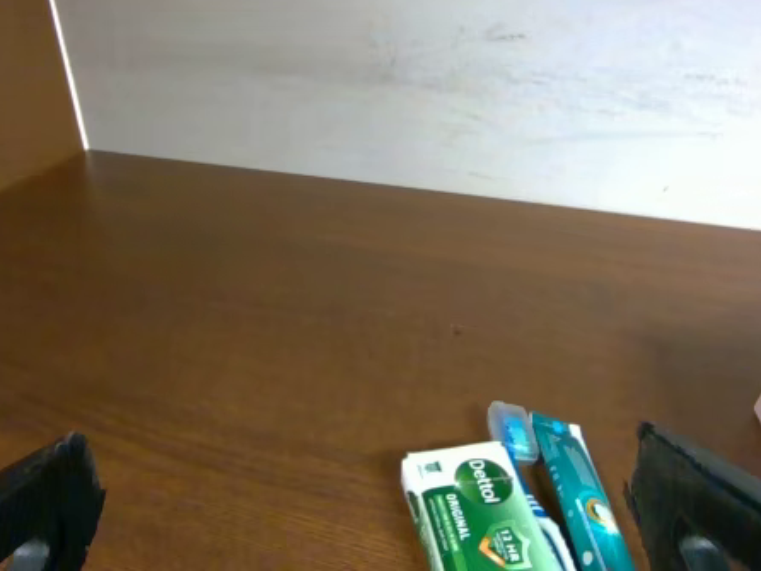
forward reach from the gripper tips to the teal toothpaste tube near x=567, y=461: 14.5 centimeters
the green Dettol soap box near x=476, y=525 horizontal side vs hand: right
remaining end effector advance to the green Dettol soap box: 9.8 centimeters
finger alignment to the teal toothpaste tube near x=567, y=461: right by 10.4 centimeters and down by 14.9 centimeters
